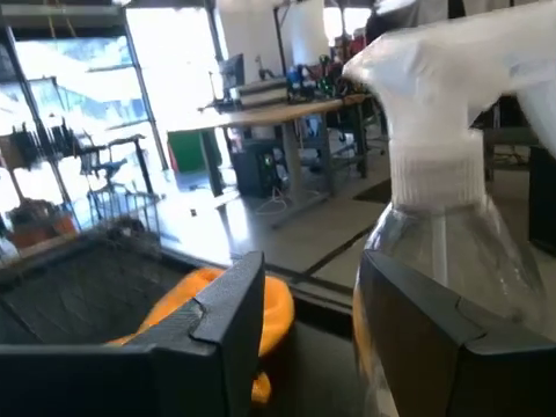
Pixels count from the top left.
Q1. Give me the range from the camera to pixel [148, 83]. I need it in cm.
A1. approximately 519.3 centimetres

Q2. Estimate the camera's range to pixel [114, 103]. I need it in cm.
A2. approximately 499.6 centimetres

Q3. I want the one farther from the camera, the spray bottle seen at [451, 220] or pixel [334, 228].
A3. pixel [334, 228]

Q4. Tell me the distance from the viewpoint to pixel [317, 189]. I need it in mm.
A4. approximately 3727 millimetres

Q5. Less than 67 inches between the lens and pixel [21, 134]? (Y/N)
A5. N

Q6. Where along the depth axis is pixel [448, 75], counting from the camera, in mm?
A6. approximately 122 millimetres

